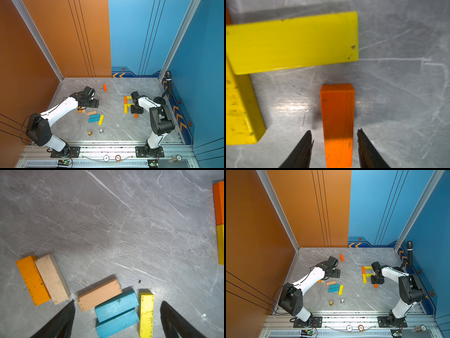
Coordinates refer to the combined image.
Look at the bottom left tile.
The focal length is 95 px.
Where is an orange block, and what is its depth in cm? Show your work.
Location: (32, 279)
Edge pixels: (25, 257), (44, 302)
Size in the image = √((44 - 25)² + (302 - 257)²) = 49 px
Real size ≈ 8.7 cm
Depth = focal length × real size / size in the image = 95 × 8.7 / 49 = 16.9 cm
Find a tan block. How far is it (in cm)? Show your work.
Location: (99, 294)
Edge pixels: (79, 305), (119, 284)
Size in the image = √((119 - 79)² + (305 - 284)²) = 45 px
Real size ≈ 8.8 cm
Depth = focal length × real size / size in the image = 95 × 8.8 / 45 = 18.6 cm
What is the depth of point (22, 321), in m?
0.191
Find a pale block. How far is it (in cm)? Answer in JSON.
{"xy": [52, 278], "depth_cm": 18.1}
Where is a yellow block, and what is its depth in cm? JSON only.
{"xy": [146, 315], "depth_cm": 20.4}
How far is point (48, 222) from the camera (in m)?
0.192
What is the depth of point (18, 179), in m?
0.184
